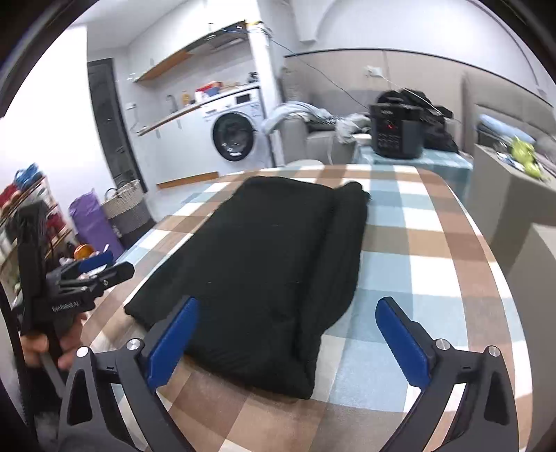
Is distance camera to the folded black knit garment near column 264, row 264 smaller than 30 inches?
Yes
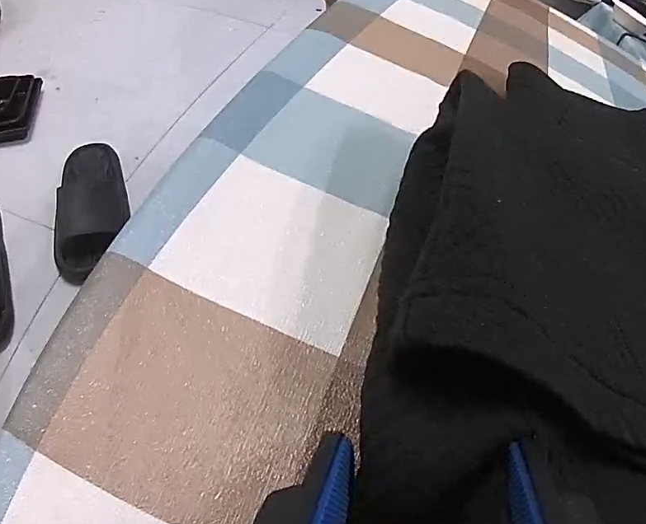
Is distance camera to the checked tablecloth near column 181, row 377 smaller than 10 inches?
Yes
